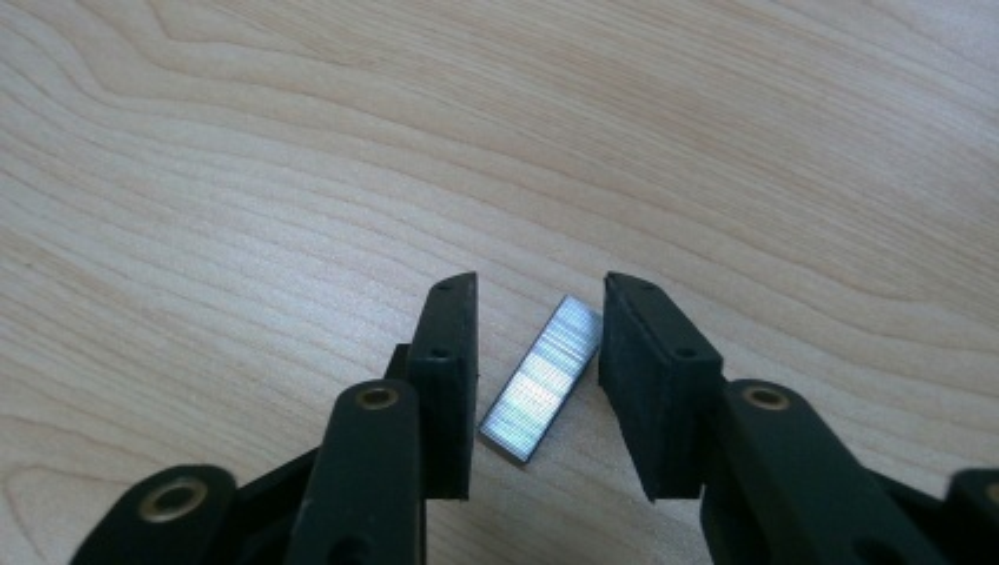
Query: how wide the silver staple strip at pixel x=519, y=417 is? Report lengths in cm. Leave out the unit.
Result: 1.1
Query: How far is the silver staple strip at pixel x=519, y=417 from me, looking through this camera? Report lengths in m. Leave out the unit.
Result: 0.104
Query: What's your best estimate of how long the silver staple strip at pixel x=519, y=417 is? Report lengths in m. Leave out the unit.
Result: 0.035
